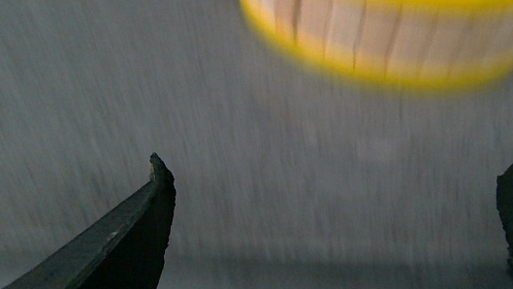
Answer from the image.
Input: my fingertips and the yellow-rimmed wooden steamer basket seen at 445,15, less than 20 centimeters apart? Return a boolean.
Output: true
